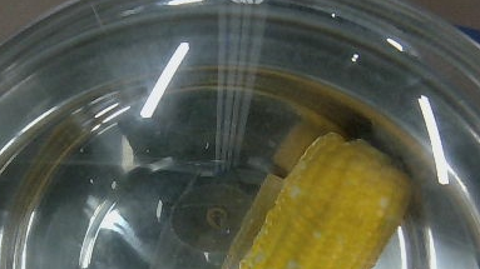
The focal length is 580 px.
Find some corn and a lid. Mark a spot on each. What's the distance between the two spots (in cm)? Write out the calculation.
Corn: at (331, 227), depth: about 22.9 cm
Lid: at (4, 237), depth: about 23.9 cm
Difference across the image: about 13.3 cm
Depth difference = 23.9 - 22.9 = 1.0 cm
Straight-line distance = sqrt(difference across the image^2 + depth difference^2) = sqrt(13.3^2 + 1.0^2) = 13.3 cm
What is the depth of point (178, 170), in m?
0.276
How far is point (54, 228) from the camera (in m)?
0.268
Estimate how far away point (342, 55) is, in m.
0.185
